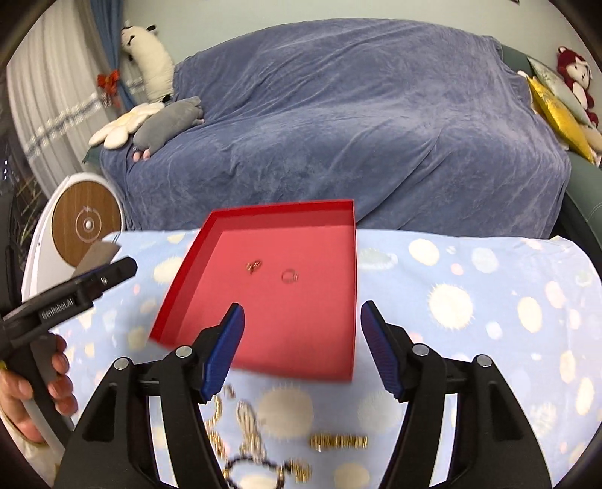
Question: Which is closer to where the photo was taken from, pixel [309, 297] or pixel [388, 422]?
Answer: Measured from the camera, the closer of pixel [309, 297] and pixel [388, 422] is pixel [388, 422].

Question: Based on this photo, what's the distance between pixel [388, 422] and pixel [320, 329]?
Answer: The straight-line distance between pixel [388, 422] and pixel [320, 329] is 13.4 centimetres.

Question: How far does the camera sit from pixel [472, 92]?
Answer: The z-distance from the camera to pixel [472, 92] is 65.6 centimetres.

Question: Pixel [329, 249] and pixel [252, 229]: distance?
Answer: Measured in 3D, the distance from pixel [329, 249] to pixel [252, 229] is 14.2 centimetres.

Question: Find which of pixel [329, 249] and pixel [371, 400] lies farther from the camera.
Answer: Between pixel [329, 249] and pixel [371, 400], the one lying at greater depth is pixel [329, 249].

Question: Find out if pixel [252, 229] is farther than 17 centimetres from the camera
Answer: yep

Question: i need the depth for pixel [320, 329]
Answer: The scene depth at pixel [320, 329] is 25.3 centimetres.

Question: What distance separates pixel [472, 92] from pixel [309, 297]?
Answer: In the real scene, pixel [472, 92] and pixel [309, 297] are separated by 113.8 centimetres, point to point.

